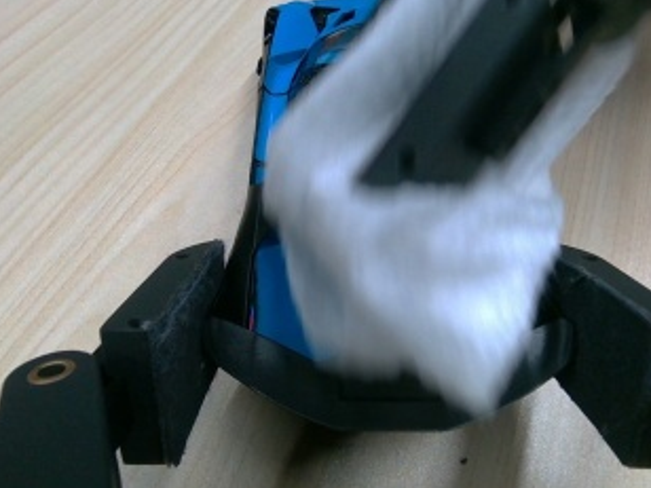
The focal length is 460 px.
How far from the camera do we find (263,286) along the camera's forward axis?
8.5 cm

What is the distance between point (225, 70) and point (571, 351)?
0.149 meters

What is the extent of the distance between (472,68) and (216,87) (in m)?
0.123

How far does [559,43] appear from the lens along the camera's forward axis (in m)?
0.064

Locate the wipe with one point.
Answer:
(419, 273)

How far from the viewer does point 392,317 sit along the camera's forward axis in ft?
0.212

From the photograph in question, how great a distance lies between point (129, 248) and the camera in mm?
134

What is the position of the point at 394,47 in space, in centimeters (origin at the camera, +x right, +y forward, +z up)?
(1.0, 6.7, 2.9)

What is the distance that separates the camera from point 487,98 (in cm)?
6.5

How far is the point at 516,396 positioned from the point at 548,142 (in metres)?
0.041

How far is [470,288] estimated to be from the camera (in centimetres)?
6.8

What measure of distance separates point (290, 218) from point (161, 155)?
98mm

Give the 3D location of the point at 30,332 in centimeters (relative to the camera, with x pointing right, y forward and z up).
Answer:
(-7.7, 12.2, -2.3)

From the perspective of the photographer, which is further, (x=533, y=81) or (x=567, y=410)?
(x=567, y=410)

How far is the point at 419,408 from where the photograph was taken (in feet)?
0.235

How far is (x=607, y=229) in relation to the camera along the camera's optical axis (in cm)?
13.1

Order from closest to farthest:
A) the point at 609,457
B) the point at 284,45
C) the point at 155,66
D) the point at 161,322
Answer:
the point at 161,322
the point at 609,457
the point at 284,45
the point at 155,66

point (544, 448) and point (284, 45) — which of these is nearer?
point (544, 448)
